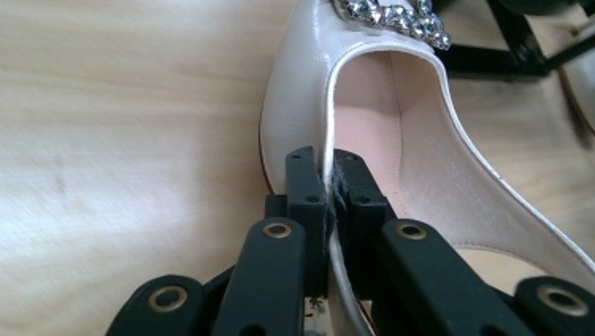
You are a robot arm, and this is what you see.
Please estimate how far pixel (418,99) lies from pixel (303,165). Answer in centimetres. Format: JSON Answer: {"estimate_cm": 9.8}
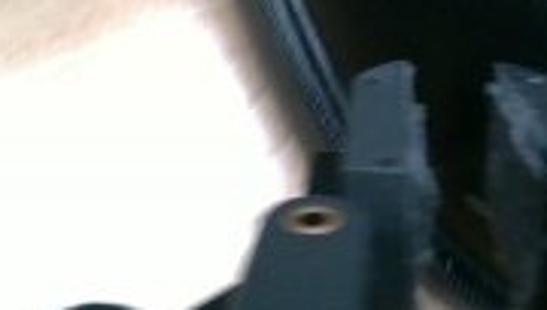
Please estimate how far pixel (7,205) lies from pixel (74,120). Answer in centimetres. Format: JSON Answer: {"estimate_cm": 1.9}
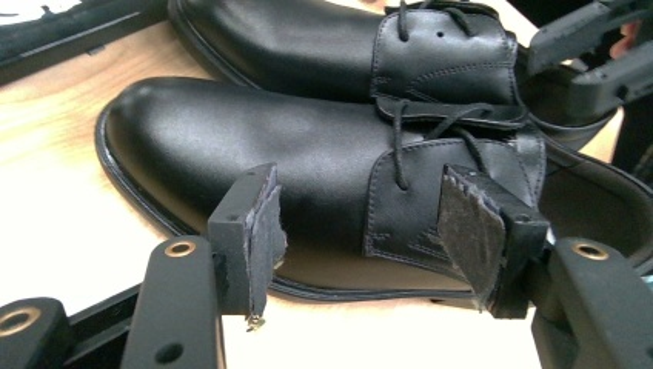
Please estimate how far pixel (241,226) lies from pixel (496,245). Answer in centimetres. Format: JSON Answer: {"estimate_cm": 5.7}
